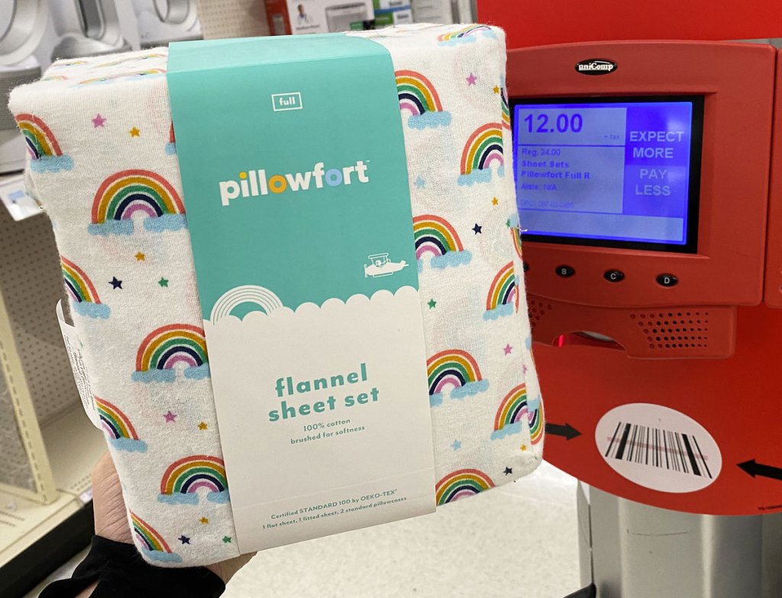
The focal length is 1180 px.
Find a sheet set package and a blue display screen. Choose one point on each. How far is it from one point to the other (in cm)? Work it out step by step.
Sheet set package: at (158, 279), depth ≈ 67.0 cm
Blue display screen: at (609, 170), depth ≈ 81.4 cm
Difference across the image ≈ 29.4 cm
Depth difference = 81.4 - 67.0 = 14.4 cm
Distance = √(difference across the image² + depth difference²) = √(29.4² + 14.4²) = 32.7 cm
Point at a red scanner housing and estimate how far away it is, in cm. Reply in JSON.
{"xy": [718, 210], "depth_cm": 79.3}
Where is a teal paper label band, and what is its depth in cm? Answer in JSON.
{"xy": [304, 280], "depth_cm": 67.8}
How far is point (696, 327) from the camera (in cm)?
82.7
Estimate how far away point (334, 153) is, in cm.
67.2
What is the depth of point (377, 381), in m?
0.700
